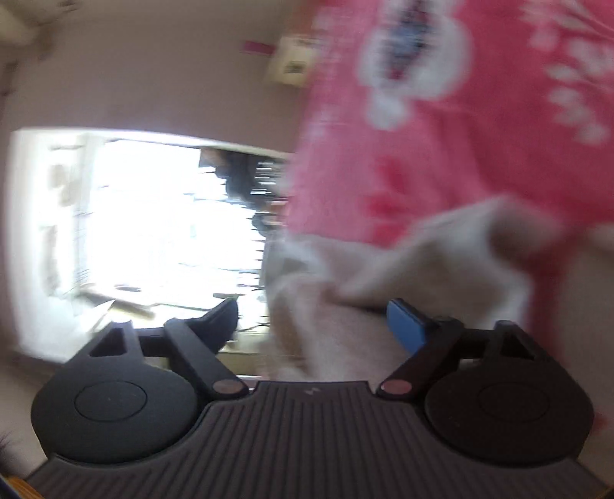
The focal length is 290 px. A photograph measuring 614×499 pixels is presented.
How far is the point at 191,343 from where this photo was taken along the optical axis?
7.7 centimetres

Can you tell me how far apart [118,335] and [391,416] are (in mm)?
86

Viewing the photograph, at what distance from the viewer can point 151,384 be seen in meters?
0.053

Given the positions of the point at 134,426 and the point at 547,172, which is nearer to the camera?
the point at 134,426

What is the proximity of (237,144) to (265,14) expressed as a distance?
75.0 cm

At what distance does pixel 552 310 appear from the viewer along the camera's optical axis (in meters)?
0.106

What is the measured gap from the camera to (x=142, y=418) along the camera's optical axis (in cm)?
4.3

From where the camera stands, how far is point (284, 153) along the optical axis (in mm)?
1553

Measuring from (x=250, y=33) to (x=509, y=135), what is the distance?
1.590 meters

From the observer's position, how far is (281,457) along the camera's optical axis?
0.129ft

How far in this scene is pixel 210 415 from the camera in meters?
0.048

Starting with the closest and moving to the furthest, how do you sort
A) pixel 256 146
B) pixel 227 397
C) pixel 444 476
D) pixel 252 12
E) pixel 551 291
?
pixel 444 476, pixel 227 397, pixel 551 291, pixel 252 12, pixel 256 146

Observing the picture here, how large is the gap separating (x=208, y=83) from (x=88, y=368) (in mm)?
1715

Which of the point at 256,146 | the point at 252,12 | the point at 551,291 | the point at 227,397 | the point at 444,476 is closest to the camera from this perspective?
the point at 444,476

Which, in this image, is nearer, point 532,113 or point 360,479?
point 360,479

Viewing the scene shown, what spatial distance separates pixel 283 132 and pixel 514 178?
1.538 m

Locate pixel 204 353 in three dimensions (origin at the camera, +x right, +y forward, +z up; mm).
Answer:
(-31, 72, -29)

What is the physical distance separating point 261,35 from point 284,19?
203mm

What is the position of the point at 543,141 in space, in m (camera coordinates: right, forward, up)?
(0.131, 0.116, 0.062)

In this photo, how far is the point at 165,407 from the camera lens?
0.047 meters

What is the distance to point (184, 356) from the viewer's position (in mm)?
68

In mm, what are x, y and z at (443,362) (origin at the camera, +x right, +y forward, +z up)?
(35, 68, -30)
